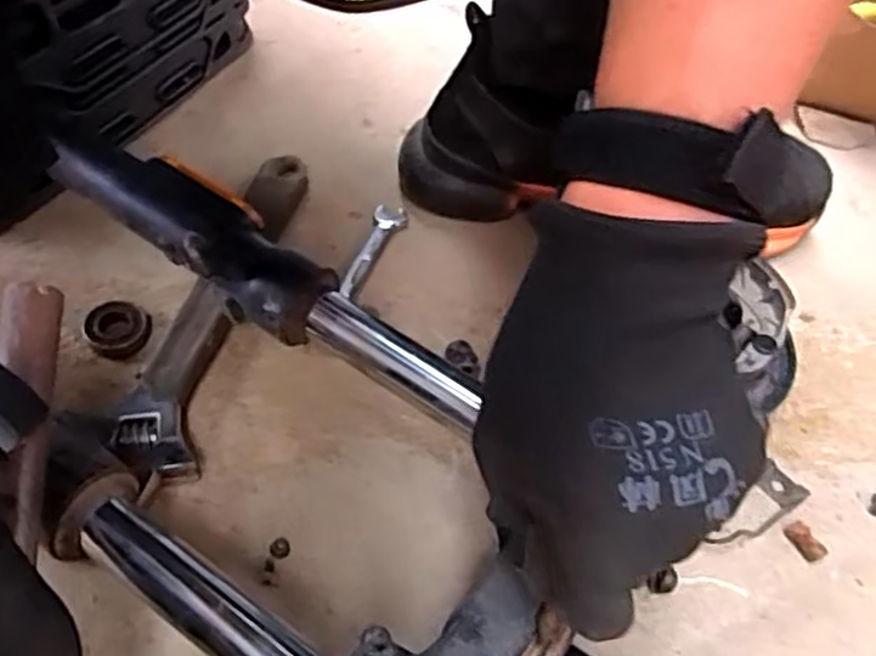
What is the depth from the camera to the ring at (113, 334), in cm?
44.1
